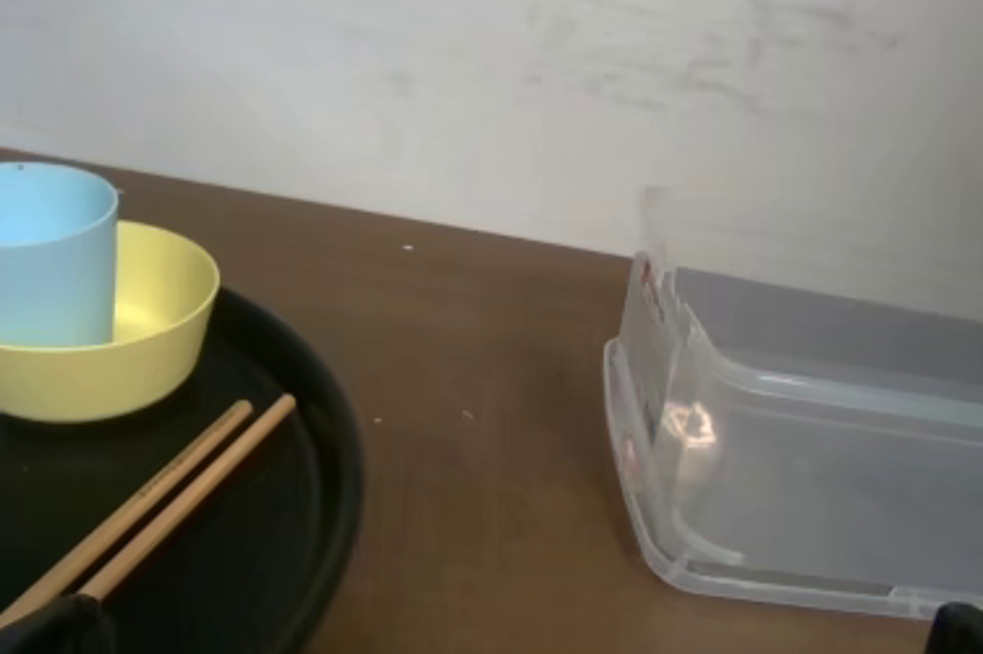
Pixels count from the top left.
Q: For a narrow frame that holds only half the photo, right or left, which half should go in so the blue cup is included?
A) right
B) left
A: B) left
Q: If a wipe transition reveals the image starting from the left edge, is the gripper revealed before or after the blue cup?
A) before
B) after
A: B) after
